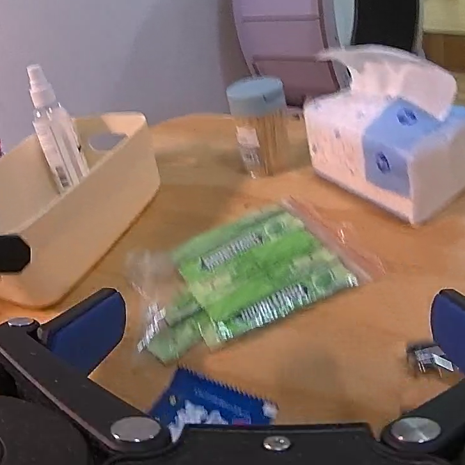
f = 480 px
bigger irl out of the blue-and-white tissue pack and the pale blue lid: the blue-and-white tissue pack
In the photo, the pale blue lid appears, relative to the blue-and-white tissue pack, more to the left.
